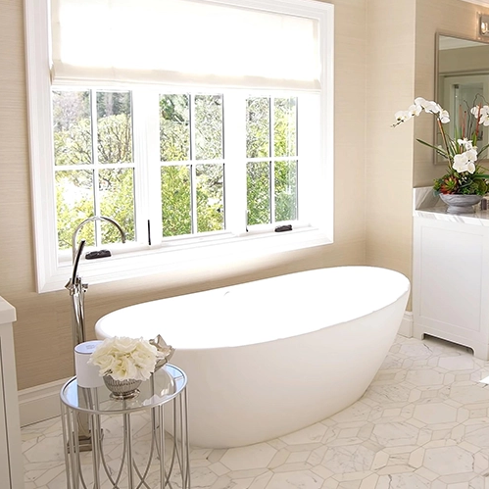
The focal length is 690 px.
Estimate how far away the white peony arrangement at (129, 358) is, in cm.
213.1
